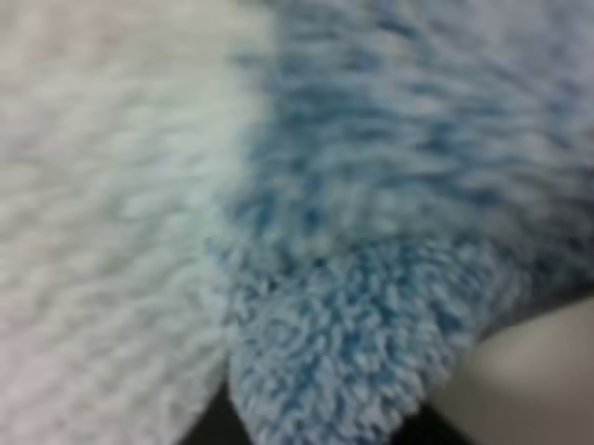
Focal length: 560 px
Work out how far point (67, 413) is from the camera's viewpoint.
0.094 meters.
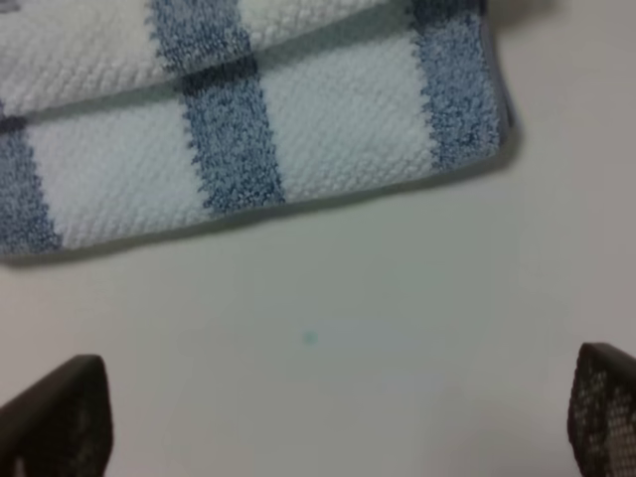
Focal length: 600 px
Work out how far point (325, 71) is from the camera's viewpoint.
0.344 meters.
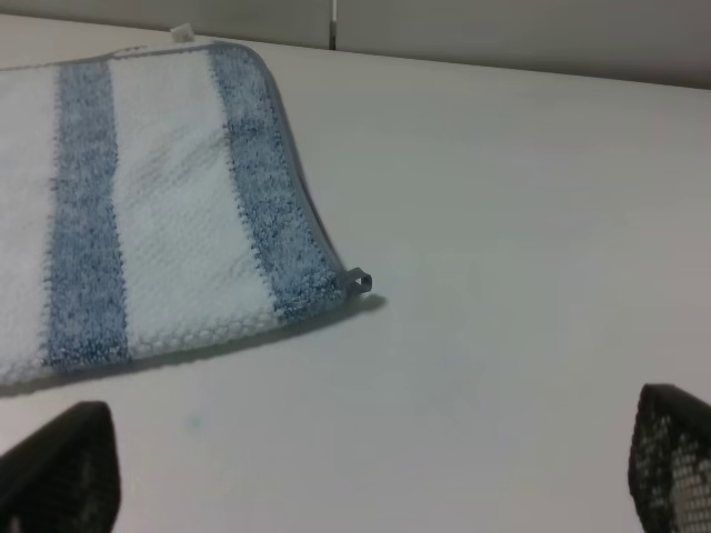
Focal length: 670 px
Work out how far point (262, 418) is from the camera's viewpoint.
0.409 meters.
